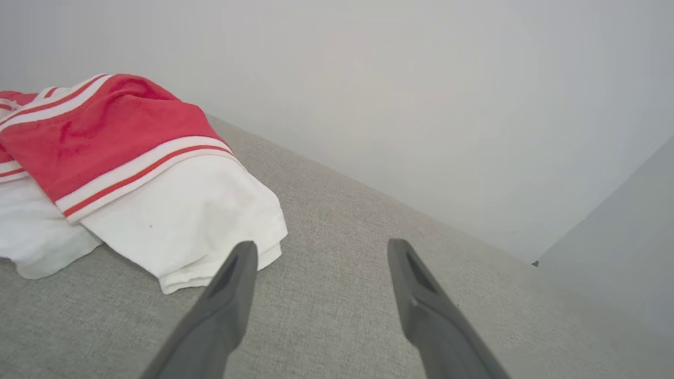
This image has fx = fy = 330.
the point at <214, 325> observed depth = 0.07 meters
camera depth of the point at <526, 154> = 0.61 meters
camera-to-point at <515, 2> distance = 0.48 meters
the point at <627, 24> distance to camera = 0.50 meters
the point at <646, 161> camera range = 0.62 meters
3D distance between the point at <526, 154> and the point at <214, 325> = 0.66 meters
Euclidean the point at <515, 2>–the point at <363, 155> = 0.33 meters
lens-to-point at <572, 9> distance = 0.49 meters
